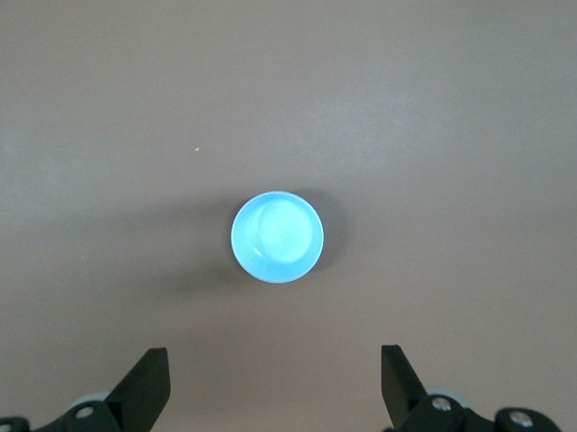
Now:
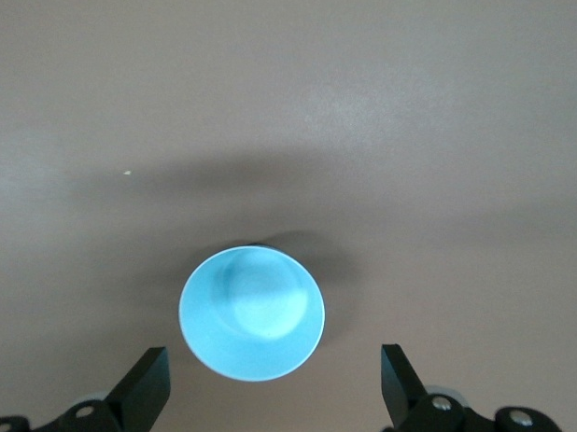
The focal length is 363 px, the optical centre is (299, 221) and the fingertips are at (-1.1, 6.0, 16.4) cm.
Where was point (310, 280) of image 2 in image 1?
[318, 222]
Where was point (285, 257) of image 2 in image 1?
[300, 200]
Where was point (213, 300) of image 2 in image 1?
[249, 230]
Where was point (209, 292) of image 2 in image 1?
[248, 222]
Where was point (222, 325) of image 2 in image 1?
[254, 248]
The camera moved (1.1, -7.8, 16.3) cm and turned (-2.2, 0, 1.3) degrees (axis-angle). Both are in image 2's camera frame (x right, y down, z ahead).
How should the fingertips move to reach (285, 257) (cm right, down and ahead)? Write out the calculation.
Same point in image 1: (300, 200)
Lens distortion: small
Without the rotation = (300, 200) rotated by (2.2, 0, -1.3) degrees = (299, 186)
Parallax in y = 186 − 257 = -71 px
Pixels from centre = 186 − 221 = -35 px
Depth = (focal length × move down − pixels from centre × move ahead) ÷ parallax = (363 × (-7.8) − (-35) × 16.3) ÷ (-71) = (-2831.4 − (-570.5)) ÷ (-71) = -2260.9 ÷ (-71) = 31.8 cm
Right of the camera = (x − centre x) × depth ÷ focal length = (285 − 299) × 31.8 ÷ 363 = -1.2 cm
Down from the camera = (y − centre y) × depth ÷ focal length = (257 − 221) × 31.8 ÷ 363 = 3.2 cm
From the fingertips = (right, down, depth) − fingertips = (-1.2, 3.2, 31.8) − (-1.1, 6.0, 16.4) = (-0.1, -2.8, 15.4) cm
Between the fingers? no
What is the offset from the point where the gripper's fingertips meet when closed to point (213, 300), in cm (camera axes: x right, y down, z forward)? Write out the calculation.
Same point in image 1: (249, 230)
Lens distortion: small
Without the rotation = (249, 230) rotated by (2.2, 0, -1.3) degrees = (249, 217)
Parallax in y = 217 − 300 = -83 px
Pixels from centre = 217 − 221 = -4 px
Depth = (focal length × move down − pixels from centre × move ahead) ÷ parallax = (363 × (-7.8) − (-4) × 16.3) ÷ (-83) = (-2831.4 − (-65.2)) ÷ (-83) = -2766.2 ÷ (-83) = 33.3 cm
Right of the camera = (x − centre x) × depth ÷ focal length = (213 − 299) × 33.3 ÷ 363 = -7.9 cm
Down from the camera = (y − centre y) × depth ÷ focal length = (300 − 221) × 33.3 ÷ 363 = 7.2 cm
From the fingertips = (right, down, depth) − fingertips = (-7.9, 7.2, 33.3) − (-1.1, 6.0, 16.4) = (-6.8, 1.2, 16.9) cm
Between the fingers? no
